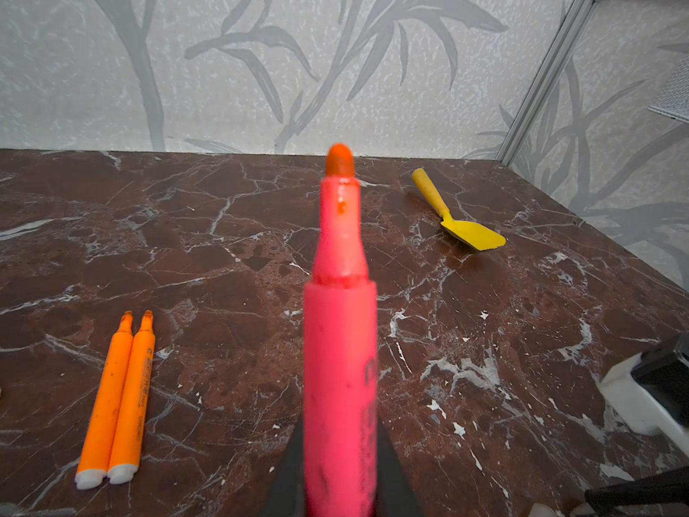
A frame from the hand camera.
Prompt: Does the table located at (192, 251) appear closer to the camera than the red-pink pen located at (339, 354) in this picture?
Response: no

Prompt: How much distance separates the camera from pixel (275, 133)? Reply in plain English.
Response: Maybe 56.8 centimetres.

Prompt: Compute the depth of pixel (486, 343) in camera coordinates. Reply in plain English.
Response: Maybe 32.1 centimetres.

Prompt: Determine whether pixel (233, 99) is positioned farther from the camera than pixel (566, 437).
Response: yes

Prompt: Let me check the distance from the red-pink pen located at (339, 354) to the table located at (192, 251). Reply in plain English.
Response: Somewhere around 32.7 centimetres.

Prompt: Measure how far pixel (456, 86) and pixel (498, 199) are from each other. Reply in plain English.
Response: That's roughly 25.3 centimetres.

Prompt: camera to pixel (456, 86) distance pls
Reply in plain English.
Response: Somewhere near 65.6 centimetres.

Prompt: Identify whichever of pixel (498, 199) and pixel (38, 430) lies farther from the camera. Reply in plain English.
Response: That would be pixel (498, 199).

